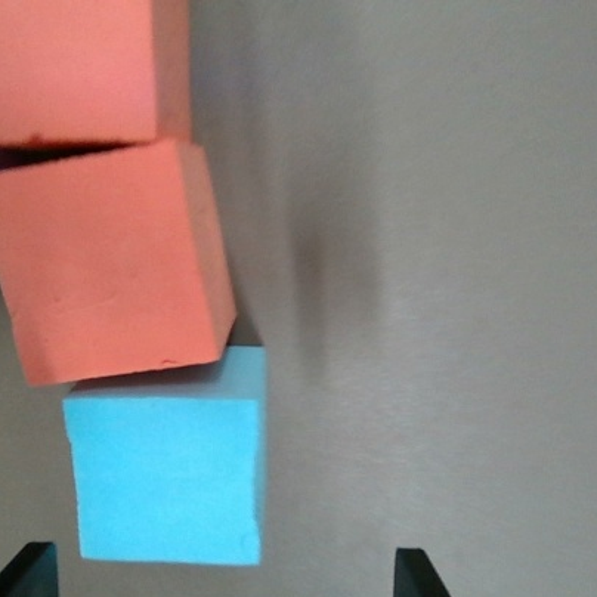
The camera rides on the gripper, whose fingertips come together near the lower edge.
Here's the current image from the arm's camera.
Going by the hand-eye camera, the hand must shift toward the orange matte cube at (104,260) up.
Going by the hand-eye camera, the hand must shift toward the light blue matte cube at (167,478) up.
With respect to the fingers, the light blue matte cube at (167,478) is located on the left.
